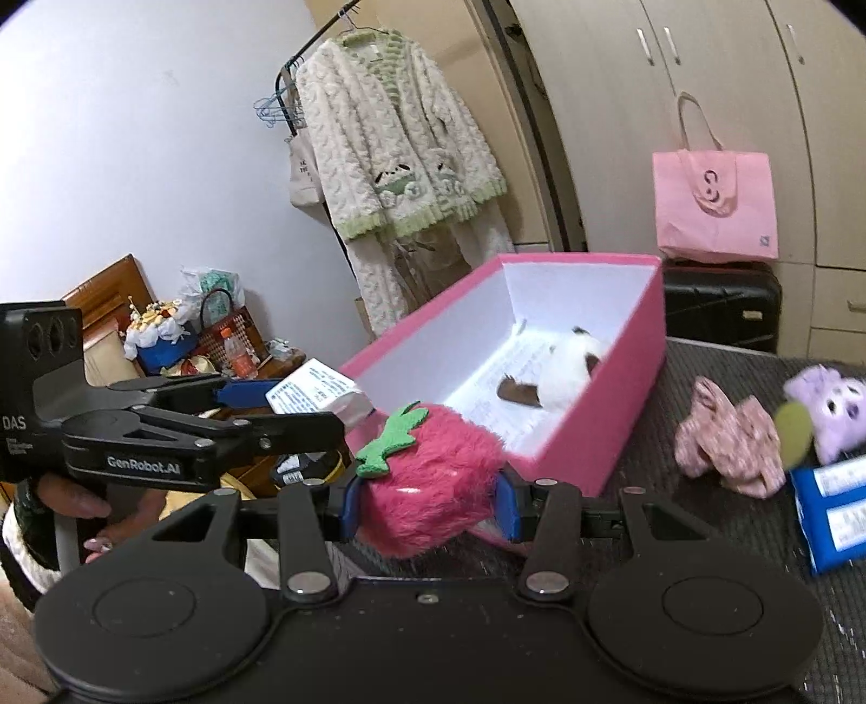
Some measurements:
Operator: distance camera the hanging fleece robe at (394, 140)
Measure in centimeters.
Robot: 94.6
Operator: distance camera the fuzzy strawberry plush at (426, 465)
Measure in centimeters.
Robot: 12.2
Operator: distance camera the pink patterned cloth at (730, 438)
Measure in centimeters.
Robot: 21.1
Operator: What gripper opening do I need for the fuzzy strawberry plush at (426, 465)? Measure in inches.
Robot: 1.6
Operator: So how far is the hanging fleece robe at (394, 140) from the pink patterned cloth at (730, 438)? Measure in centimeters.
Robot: 103.7
